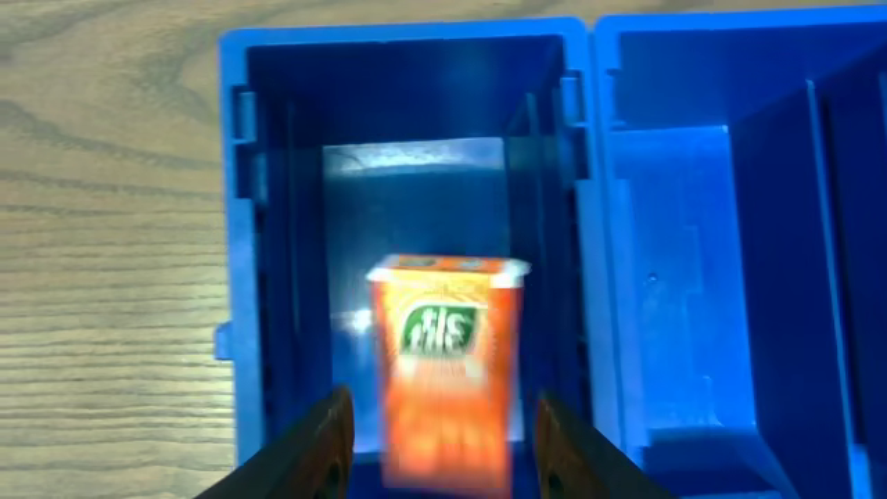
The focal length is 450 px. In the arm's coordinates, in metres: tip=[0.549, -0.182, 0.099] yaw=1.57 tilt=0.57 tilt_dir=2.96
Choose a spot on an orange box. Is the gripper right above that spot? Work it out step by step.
Orange box: pixel (446, 362)
Going straight down, the gripper lands at: (426, 375)
Error right in the picture ~ 0.006 m
Error up in the picture ~ 0.005 m
Picture right, in the arm's axes = (cos(yaw), sin(yaw)) = (cos(1.57), sin(1.57)) = (0.001, 1.000)
Picture up, in the arm's axes = (-sin(yaw), cos(yaw)) = (-1.000, 0.001)
Move = error right * picture right + error up * picture up = 0.006 * (0.001, 1.000) + 0.005 * (-1.000, 0.001) = (-0.005, 0.006) m
New position = tip + move = (0.549, -0.182) + (-0.005, 0.006) = (0.544, -0.176) m
Distance to move = sqrt((-0.005)**2 + 0.006**2) = 0.008 m
Lined up (within 0.02 m)? 0.008 < 0.02, so yes
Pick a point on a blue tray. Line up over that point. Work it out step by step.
Blue tray: pixel (417, 43)
Going straight down, the gripper lands at: (426, 375)
Error right in the picture ~ -0.006 m
Error up in the picture ~ 0.094 m
Picture right, in the arm's axes = (cos(yaw), sin(yaw)) = (cos(1.57), sin(1.57)) = (0.001, 1.000)
Picture up, in the arm's axes = (-sin(yaw), cos(yaw)) = (-1.000, 0.001)
Move = error right * picture right + error up * picture up = -0.006 * (0.001, 1.000) + 0.094 * (-1.000, 0.001) = (-0.094, -0.006) m
New position = tip + move = (0.549, -0.182) + (-0.094, -0.006) = (0.455, -0.188) m
Distance to move = sqrt((-0.094)**2 + (-0.006)**2) = 0.094 m
Already lined up (within 0.02 m)? 0.094 >= 0.02, so no
